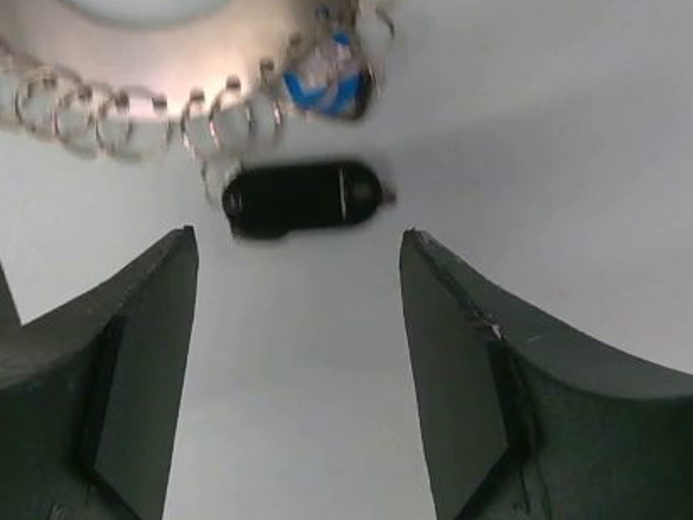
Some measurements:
Query: Need depth of the black key from the camera. A rough figure will do. Reply in plain English.
Result: It's roughly 8 inches from the lens.
Query: The length of the black key is what? A rough figure will do. Reply in plain English.
Result: Roughly 2 inches at its longest.
Query: Does the black key measure wider than 0.4 inches across? (yes/no)
Result: yes
